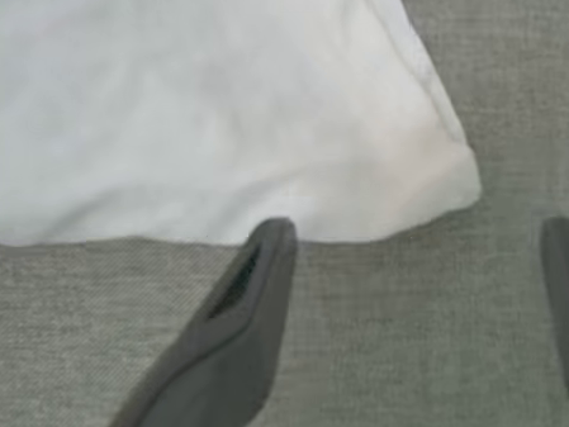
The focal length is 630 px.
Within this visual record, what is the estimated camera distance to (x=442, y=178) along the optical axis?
0.447 feet

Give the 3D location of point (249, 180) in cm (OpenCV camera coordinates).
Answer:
(-0.7, -0.7, 14.0)

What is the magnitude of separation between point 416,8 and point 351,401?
96 mm

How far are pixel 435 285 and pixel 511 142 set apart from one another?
40mm

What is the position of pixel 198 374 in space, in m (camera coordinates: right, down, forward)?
(-0.010, 0.020, 0.081)

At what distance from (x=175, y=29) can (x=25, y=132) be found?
0.127 feet

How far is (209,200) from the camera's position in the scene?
142mm

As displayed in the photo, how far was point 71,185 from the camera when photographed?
0.142m

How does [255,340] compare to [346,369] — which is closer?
[255,340]

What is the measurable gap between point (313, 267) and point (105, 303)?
0.048 m

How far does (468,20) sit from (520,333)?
0.078m

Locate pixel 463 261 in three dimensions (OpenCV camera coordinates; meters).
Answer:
(0.043, 0.012, 0.144)

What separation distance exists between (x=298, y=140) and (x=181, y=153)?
0.083 feet

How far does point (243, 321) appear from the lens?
0.286 feet

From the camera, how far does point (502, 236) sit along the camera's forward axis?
5.65 inches

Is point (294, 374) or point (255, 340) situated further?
point (294, 374)

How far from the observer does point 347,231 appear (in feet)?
0.457

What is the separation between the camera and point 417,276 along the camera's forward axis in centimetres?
14.5

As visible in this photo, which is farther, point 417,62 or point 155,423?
point 417,62

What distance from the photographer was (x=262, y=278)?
9.4 centimetres

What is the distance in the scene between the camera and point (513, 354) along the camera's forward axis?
0.467ft
